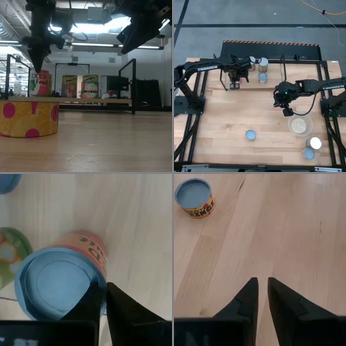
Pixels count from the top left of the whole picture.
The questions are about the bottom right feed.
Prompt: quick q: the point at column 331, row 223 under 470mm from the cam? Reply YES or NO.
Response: YES

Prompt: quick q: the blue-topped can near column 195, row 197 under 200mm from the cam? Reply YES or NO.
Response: NO

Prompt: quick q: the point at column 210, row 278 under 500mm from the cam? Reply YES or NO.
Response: YES

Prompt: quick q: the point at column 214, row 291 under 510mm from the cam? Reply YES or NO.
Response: YES

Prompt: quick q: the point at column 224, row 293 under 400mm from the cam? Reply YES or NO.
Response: YES

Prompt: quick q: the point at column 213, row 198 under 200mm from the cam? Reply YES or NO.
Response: NO

